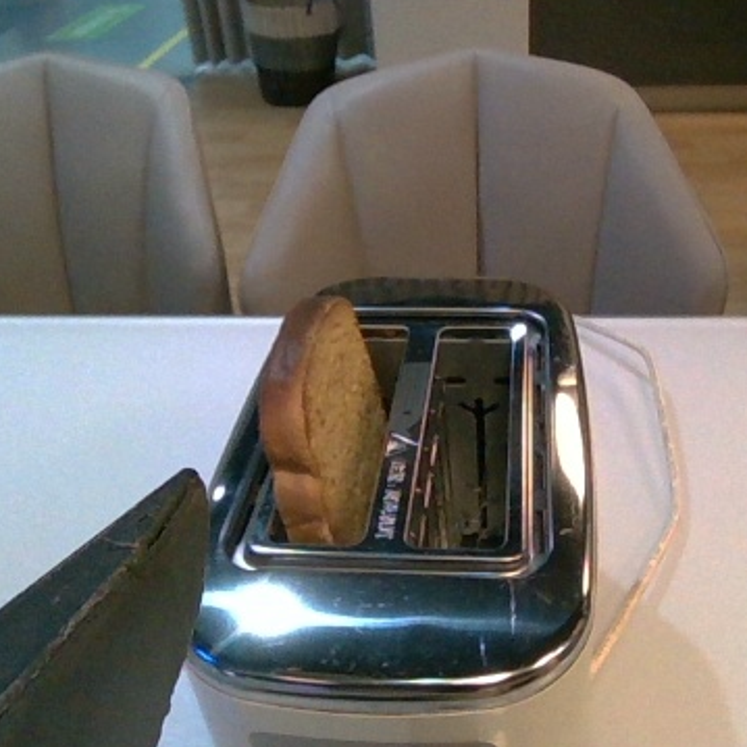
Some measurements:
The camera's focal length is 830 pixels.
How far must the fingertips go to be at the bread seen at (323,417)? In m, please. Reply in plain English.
The bread seen at (323,417) sits 0.234 m from the gripper's fingertips.
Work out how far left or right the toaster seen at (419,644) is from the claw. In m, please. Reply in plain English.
Relative to the jaws, the side-to-side position of the toaster seen at (419,644) is 0.027 m left.
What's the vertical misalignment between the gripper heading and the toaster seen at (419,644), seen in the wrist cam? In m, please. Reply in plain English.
In the gripper frame, the vertical correction needed to align with the toaster seen at (419,644) is 0.150 m down.
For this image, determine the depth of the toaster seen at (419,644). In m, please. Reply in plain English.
The toaster seen at (419,644) lies at roughly 0.262 m from the camera.
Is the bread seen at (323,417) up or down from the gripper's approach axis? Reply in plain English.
To aim directly at the bread seen at (323,417), the end effector must shift, in its own frame, down.
